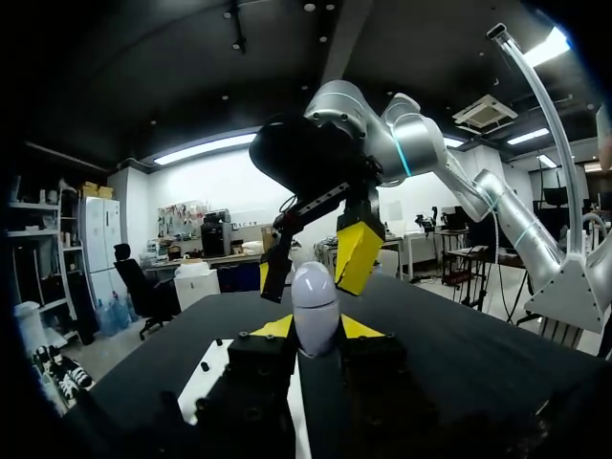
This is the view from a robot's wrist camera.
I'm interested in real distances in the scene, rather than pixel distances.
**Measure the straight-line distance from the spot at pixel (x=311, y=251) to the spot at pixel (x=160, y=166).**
About 333 centimetres, straight-line.

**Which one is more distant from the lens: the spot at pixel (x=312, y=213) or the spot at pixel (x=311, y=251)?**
Looks like the spot at pixel (x=311, y=251).

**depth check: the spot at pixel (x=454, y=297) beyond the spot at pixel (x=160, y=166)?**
No.

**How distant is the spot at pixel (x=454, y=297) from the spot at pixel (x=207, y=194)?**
My estimate is 389 centimetres.

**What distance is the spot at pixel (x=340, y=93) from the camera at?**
About 24 centimetres.

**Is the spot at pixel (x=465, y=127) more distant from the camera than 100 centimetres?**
Yes.

